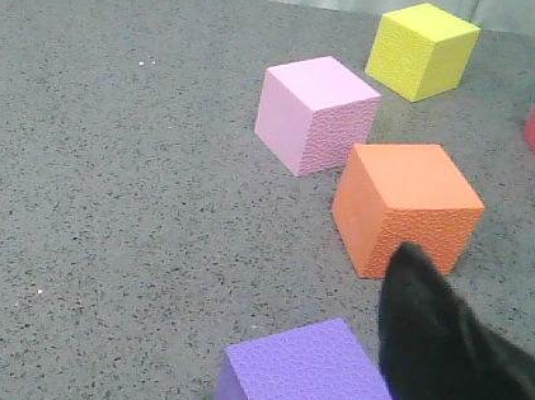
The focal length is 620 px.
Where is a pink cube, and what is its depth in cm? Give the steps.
Position in the image: (315, 107)
Endpoints: (275, 154), (345, 68)
Span in the image = sqrt((345 - 275)^2 + (154 - 68)^2) = 111 px
Physical span: about 8.2 cm
Depth = focal length * physical span / span in the image = 620 * 8.2 / 111 = 45.8 cm
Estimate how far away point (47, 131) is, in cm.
48.3
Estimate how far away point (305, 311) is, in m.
0.37
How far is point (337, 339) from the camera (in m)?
0.28
